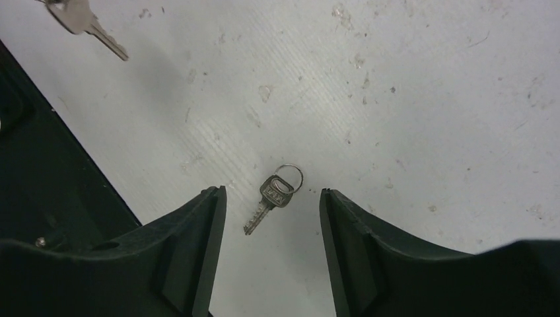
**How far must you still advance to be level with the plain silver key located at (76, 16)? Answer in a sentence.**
Along the gripper's pointing direction, the plain silver key located at (76, 16) lies ahead of the fingertips by 15.0 centimetres.

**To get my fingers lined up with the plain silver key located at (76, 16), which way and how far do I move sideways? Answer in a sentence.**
Compared with the fingertips, the plain silver key located at (76, 16) sits off to the side by 15.7 centimetres to the left.

